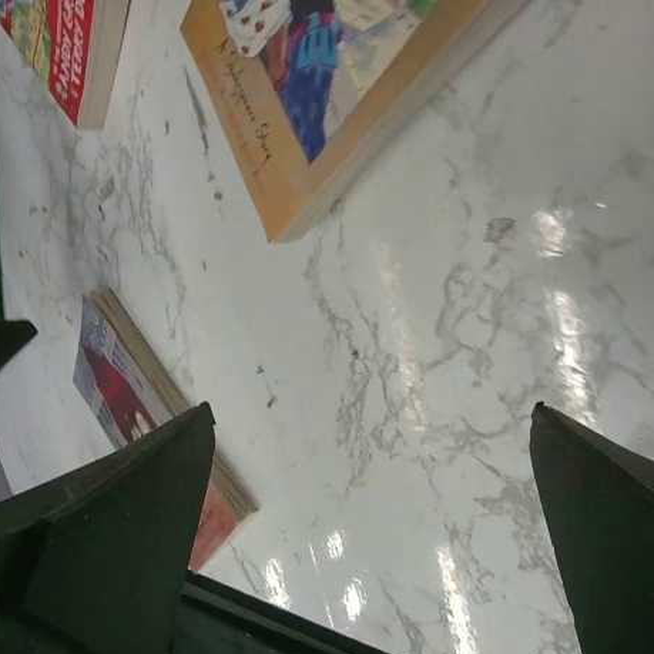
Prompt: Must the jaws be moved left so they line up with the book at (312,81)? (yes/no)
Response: Yes.

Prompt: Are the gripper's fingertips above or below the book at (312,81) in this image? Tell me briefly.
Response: In the image, the gripper's fingertips are below the book at (312,81).

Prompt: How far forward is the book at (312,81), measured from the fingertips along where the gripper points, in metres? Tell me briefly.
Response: The axial distance from the jaws to the book at (312,81) is 0.138m.

